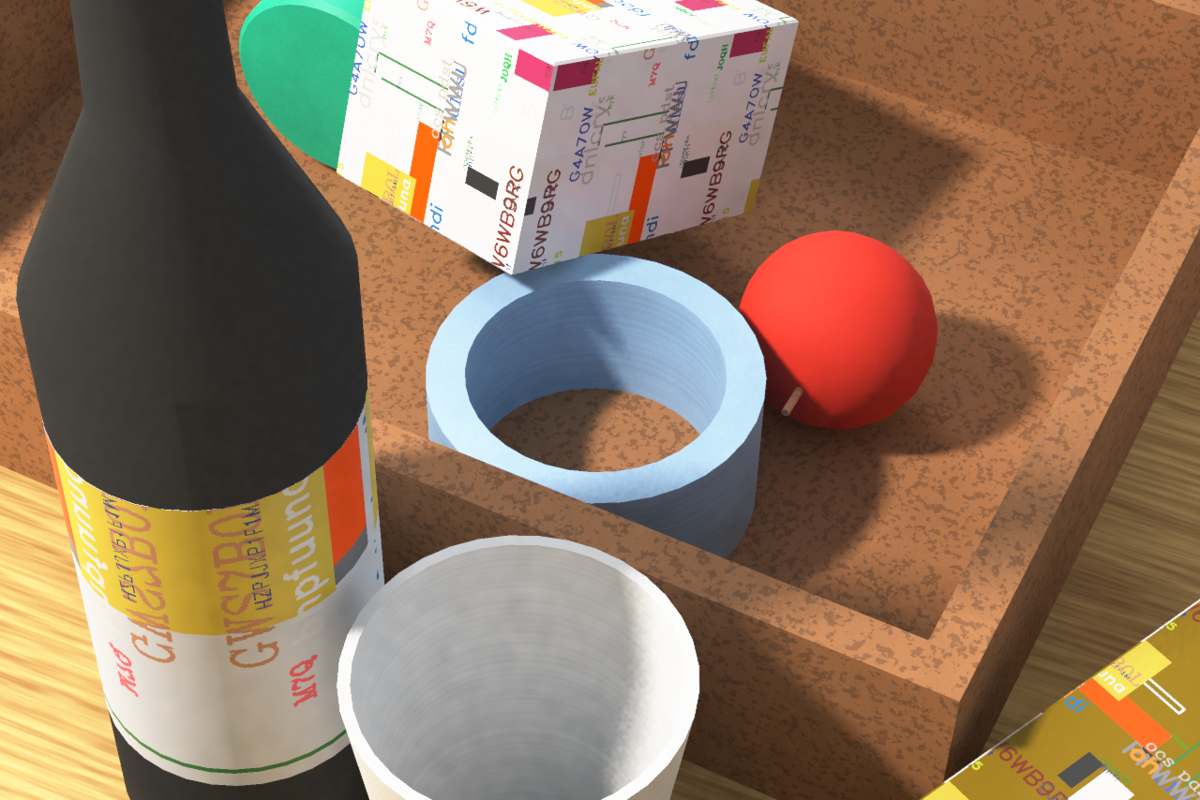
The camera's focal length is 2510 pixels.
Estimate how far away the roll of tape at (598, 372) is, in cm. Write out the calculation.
Real span ≈ 10.0 cm
Endpoints: (450, 313), (760, 438)
Span in pixels = √((760 - 450)² + (438 - 313)²) = 334 px
Distance = focal length · real span / span in pixels = 2510 · 10.0 / 334 = 75.1 cm
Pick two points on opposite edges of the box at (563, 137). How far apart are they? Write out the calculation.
Real span ≈ 13.7 cm
Endpoints: (342, 137), (770, 137)
Span in pixels = 770 - 342 = 428 px
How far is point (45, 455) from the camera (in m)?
0.75
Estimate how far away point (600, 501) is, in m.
0.69
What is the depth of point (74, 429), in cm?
55.4
